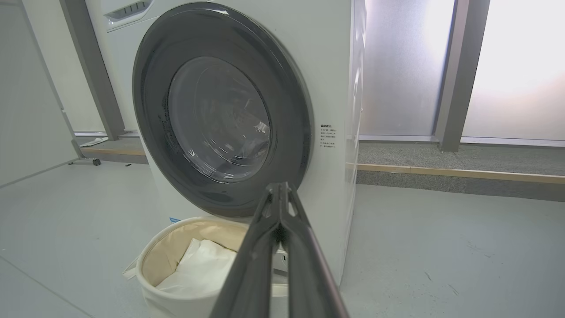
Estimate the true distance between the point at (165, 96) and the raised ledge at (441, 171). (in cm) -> 115.3 cm
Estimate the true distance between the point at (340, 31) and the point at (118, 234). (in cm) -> 116.1 cm
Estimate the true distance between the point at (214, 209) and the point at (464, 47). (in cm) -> 124.7 cm
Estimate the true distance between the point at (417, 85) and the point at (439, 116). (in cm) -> 20.6 cm
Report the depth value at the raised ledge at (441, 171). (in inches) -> 39.2 in
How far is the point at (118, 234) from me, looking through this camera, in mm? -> 960 mm
